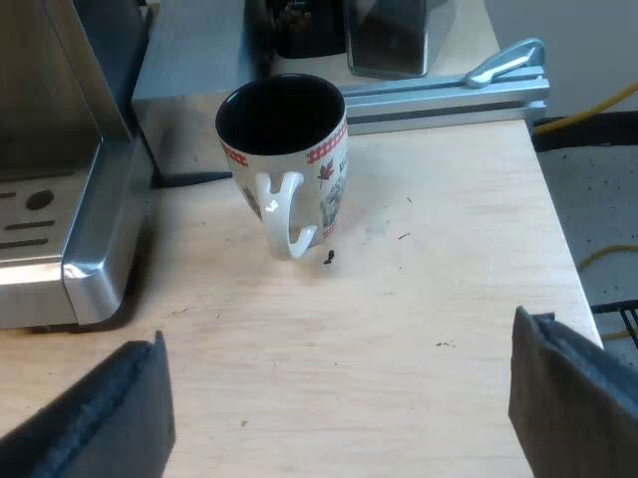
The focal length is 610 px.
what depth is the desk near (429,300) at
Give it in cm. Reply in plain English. The camera is 40.3 centimetres from the desk near (429,300).
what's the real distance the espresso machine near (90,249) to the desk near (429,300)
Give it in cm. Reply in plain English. That's roughly 21.9 centimetres.
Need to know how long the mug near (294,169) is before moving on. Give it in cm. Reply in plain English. 11.8 centimetres end to end.
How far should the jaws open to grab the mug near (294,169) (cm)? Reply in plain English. Something like 7.5 centimetres.
